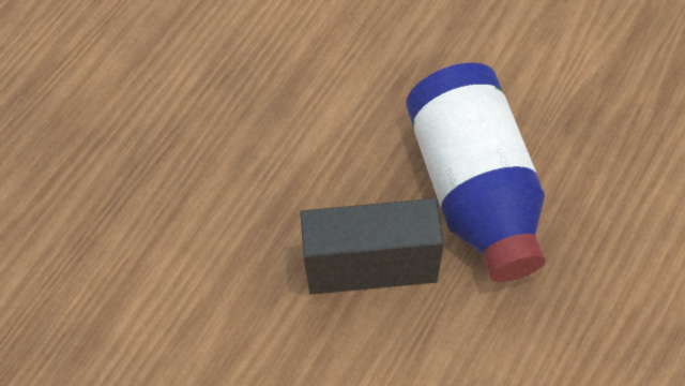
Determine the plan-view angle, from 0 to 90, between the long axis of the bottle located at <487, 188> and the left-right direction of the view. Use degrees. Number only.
75
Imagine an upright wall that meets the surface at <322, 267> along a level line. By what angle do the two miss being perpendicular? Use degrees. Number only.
90
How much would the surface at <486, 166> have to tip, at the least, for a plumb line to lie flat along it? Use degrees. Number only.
82
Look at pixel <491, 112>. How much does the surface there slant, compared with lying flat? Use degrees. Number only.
22
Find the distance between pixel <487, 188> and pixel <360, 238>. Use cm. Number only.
7
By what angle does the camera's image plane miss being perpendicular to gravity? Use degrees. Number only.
27
